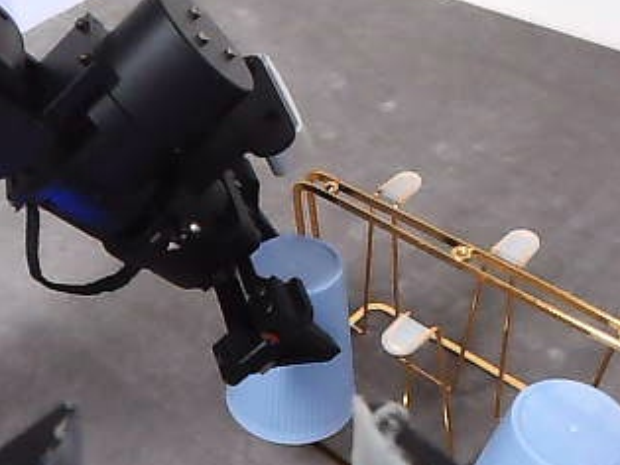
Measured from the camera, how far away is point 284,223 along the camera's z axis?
2.431 ft

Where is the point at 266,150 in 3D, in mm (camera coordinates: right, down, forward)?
(-20, -38, 411)

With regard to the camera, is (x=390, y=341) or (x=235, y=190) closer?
(x=235, y=190)

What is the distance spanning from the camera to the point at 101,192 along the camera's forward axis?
0.391 meters

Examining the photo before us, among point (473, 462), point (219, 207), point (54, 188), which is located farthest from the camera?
point (473, 462)

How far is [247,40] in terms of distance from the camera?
3.109 ft

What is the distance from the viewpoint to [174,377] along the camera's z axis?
0.631 m

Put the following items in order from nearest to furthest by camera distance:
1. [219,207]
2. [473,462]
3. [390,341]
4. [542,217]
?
1. [219,207]
2. [390,341]
3. [473,462]
4. [542,217]

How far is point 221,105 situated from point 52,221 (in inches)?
16.82

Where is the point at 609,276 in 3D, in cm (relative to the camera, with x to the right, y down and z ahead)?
(22.1, 3.3, 68.3)

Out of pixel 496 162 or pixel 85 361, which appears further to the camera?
pixel 496 162

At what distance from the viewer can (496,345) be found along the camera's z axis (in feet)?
2.095

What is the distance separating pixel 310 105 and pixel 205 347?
0.305 m

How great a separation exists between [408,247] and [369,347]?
4.24 inches

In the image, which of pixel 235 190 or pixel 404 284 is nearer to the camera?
pixel 235 190

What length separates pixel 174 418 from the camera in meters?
0.605

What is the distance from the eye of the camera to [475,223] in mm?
731

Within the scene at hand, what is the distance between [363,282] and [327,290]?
210mm

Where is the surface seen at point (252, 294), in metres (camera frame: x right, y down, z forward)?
(-0.029, 0.032, 0.449)

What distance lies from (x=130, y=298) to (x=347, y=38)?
40.0cm

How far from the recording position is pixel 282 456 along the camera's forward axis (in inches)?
22.88

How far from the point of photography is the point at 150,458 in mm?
583

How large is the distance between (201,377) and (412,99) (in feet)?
1.201
